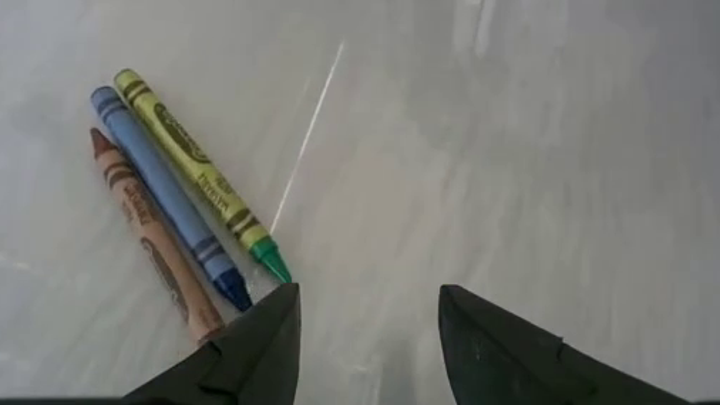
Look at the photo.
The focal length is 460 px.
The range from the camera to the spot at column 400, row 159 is 160 millimeters.
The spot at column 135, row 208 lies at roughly 131 millimeters from the camera.
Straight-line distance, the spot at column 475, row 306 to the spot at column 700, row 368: 95 millimeters.
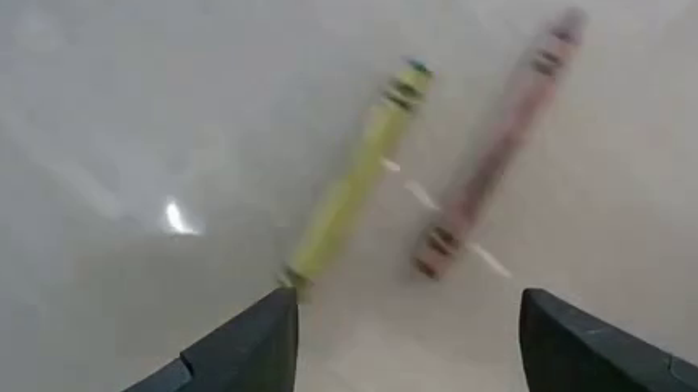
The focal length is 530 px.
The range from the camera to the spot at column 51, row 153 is 144 millimeters.
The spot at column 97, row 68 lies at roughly 146 millimeters from the camera.
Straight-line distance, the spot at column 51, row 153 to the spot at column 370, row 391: 111 millimeters.
